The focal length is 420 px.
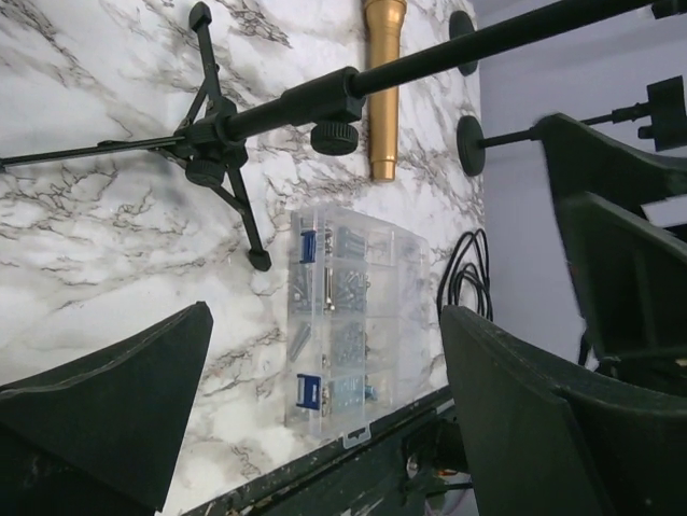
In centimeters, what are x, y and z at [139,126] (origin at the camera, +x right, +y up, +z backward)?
(-13.1, 8.4, -27.1)

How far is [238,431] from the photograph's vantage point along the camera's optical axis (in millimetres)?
323

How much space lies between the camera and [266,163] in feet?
1.183

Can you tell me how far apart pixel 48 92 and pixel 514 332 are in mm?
807

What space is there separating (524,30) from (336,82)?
0.253ft

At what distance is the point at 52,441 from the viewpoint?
0.067 metres

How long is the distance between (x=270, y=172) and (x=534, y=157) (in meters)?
0.637

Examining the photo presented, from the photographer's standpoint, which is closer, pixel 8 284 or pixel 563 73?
pixel 8 284

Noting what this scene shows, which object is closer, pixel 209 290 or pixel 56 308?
pixel 56 308

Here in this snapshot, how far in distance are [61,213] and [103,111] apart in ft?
0.223

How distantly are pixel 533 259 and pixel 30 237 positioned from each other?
790mm

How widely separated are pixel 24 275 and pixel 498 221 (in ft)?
2.609

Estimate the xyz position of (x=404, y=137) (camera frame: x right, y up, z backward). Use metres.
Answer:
(0.082, 0.163, -0.570)

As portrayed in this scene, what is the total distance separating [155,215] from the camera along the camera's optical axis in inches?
10.91

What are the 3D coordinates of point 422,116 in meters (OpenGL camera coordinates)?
(0.116, 0.207, -0.619)

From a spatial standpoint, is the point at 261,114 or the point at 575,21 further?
the point at 261,114

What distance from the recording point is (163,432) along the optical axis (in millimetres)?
108

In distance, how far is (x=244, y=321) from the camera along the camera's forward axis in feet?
1.096

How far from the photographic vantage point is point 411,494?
52.8 centimetres

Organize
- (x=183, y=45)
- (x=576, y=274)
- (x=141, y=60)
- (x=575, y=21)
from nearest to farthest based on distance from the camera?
(x=575, y=21)
(x=576, y=274)
(x=141, y=60)
(x=183, y=45)

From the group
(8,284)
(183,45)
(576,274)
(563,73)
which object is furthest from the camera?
(563,73)

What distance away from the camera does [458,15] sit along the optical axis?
2.437ft

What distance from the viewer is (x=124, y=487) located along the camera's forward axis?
0.089m
